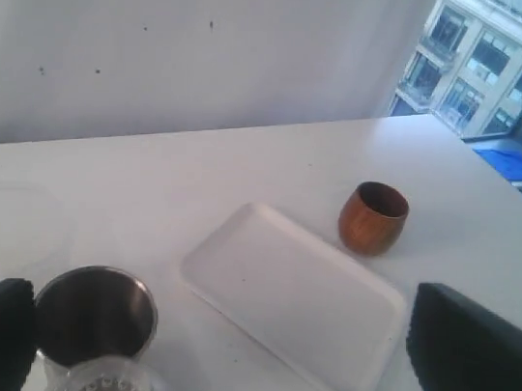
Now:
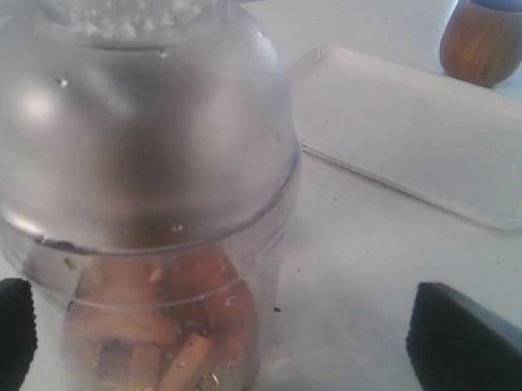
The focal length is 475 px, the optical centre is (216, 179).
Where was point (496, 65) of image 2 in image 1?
[374, 246]
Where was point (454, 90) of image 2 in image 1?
[342, 261]
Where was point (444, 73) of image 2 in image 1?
[340, 241]
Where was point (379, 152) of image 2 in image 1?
[276, 318]
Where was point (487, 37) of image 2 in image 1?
[369, 228]
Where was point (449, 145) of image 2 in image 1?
[326, 316]
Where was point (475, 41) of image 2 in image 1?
[360, 227]
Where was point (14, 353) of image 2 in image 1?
on the gripper
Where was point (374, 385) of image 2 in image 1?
out of view
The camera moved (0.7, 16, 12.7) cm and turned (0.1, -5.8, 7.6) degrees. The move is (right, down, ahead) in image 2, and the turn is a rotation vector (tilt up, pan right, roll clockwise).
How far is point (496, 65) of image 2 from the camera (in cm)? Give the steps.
Same point in image 1: (374, 246)
Lens distortion: small
Without the rotation = (374, 246) rotated by (-0.1, 5.8, -7.6) degrees = (437, 224)
Shift in y = 224 - 65 = 159 px
Pixels from centre = 224 - 179 = 45 px
Depth = (focal length · move down - pixels from centre · move ahead) / shift = (475 · 16 - 45 · 12.7) / 159 = (7600 - 571.5) / 159 = 7028.5 / 159 = 44.2 cm
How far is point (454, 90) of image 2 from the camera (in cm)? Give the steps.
Same point in image 1: (342, 261)
Lens distortion: small
Without the rotation = (342, 261) rotated by (-0.1, 5.8, -7.6) degrees = (405, 243)
Shift in y = 243 - 90 = 153 px
Pixels from centre = 243 - 179 = 64 px
Depth = (focal length · move down - pixels from centre · move ahead) / shift = (475 · 16 - 64 · 12.7) / 153 = (7600 - 812.8) / 153 = 6787.2 / 153 = 44.4 cm
